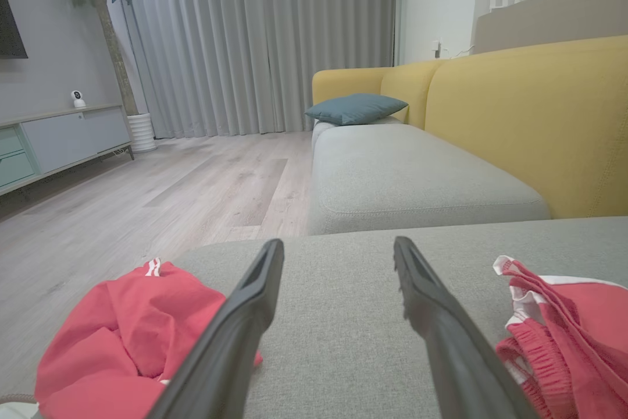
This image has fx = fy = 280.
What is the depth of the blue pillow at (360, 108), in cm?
177.6
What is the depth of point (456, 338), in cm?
6.6
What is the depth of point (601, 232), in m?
0.417
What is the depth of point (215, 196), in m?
1.652
